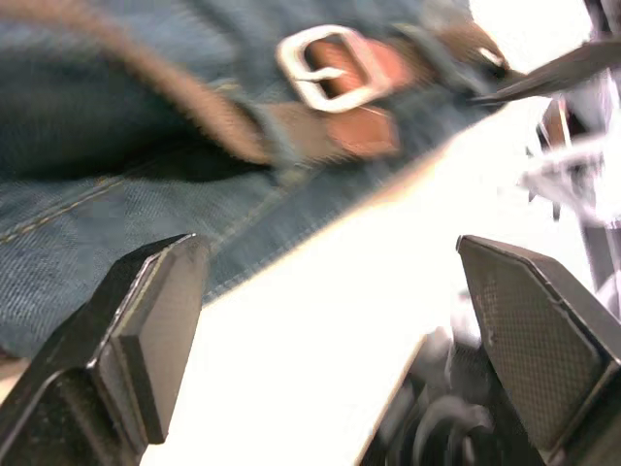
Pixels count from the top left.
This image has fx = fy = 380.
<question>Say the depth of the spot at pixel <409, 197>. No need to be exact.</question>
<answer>24 cm</answer>
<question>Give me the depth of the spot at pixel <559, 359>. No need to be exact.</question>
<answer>6 cm</answer>
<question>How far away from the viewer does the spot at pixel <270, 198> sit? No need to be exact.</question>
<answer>16 cm</answer>
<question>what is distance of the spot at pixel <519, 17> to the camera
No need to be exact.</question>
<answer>39 cm</answer>
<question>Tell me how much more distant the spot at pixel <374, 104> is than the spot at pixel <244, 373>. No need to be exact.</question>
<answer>4 cm</answer>
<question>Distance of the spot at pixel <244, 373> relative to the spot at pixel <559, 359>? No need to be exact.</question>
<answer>12 cm</answer>
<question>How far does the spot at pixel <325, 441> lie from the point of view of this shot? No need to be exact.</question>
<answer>18 cm</answer>
